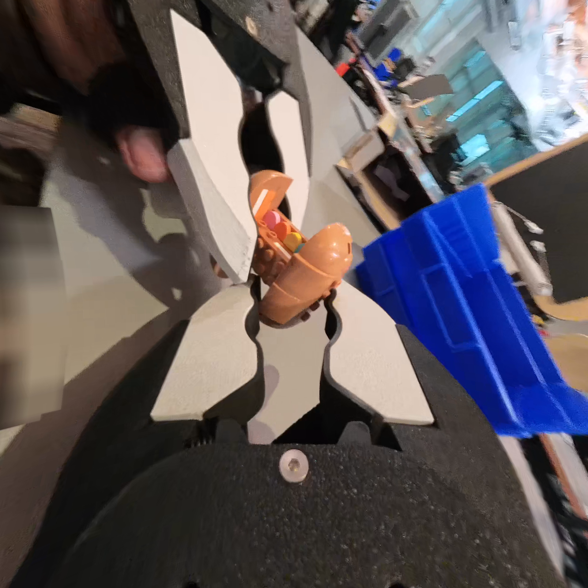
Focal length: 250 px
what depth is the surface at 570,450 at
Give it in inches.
59.3 in.
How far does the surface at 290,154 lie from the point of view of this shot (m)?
0.126 m.
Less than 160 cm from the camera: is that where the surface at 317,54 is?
Yep.
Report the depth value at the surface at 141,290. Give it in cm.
14.0 cm.
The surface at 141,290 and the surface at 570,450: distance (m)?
2.437 m.
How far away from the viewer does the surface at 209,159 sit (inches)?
3.5 in.
